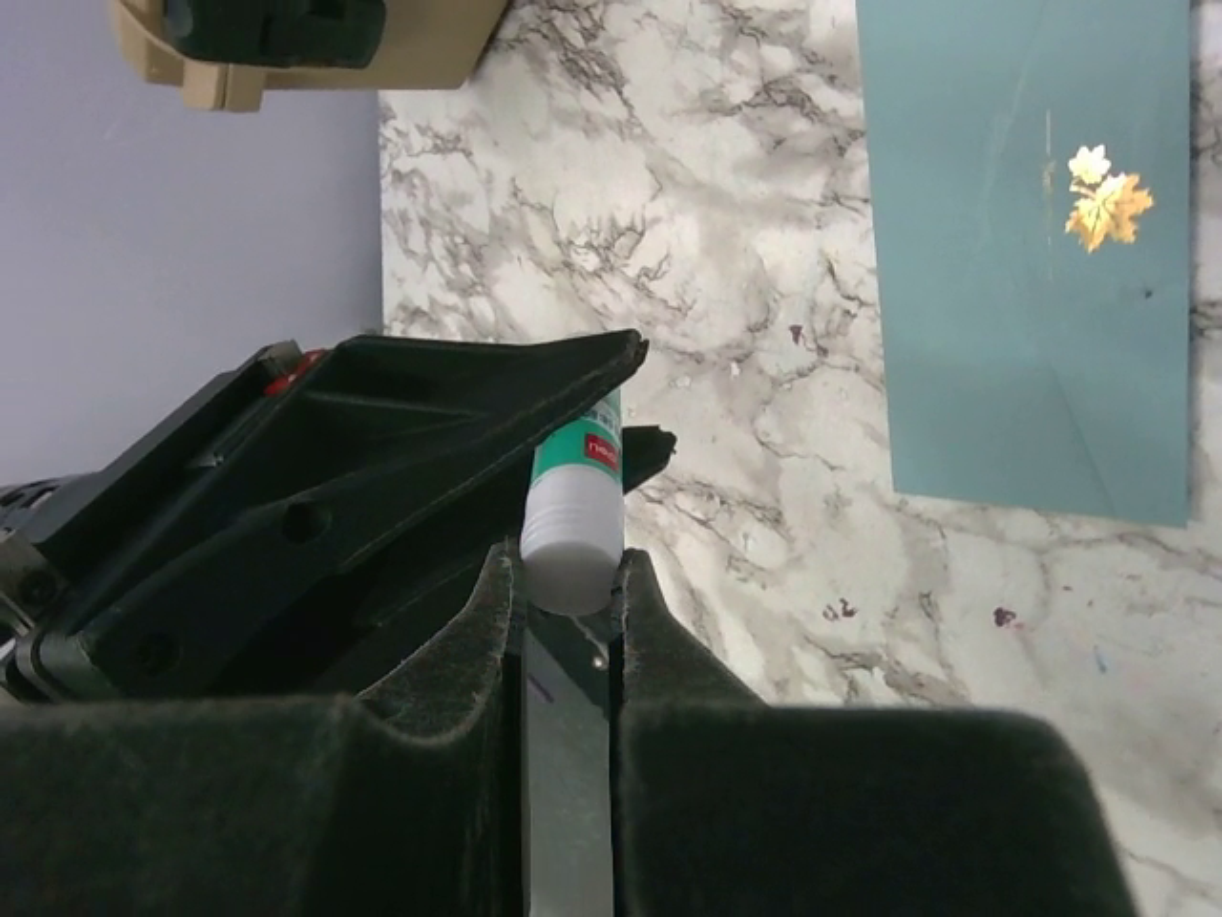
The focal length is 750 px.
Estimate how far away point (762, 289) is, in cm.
36.5
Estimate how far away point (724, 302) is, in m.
0.387
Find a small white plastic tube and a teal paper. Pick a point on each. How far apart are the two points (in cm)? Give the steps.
Small white plastic tube: pixel (575, 501), depth ≈ 14.0 cm
Teal paper: pixel (1037, 352), depth ≈ 26.5 cm
Gap in the image plane ≈ 16.5 cm
Depth gap = 26.5 - 14.0 = 12.5 cm
Distance = √(gap in the image plane² + depth gap²) = √(16.5² + 12.5²) = 20.7 cm
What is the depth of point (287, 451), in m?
0.166
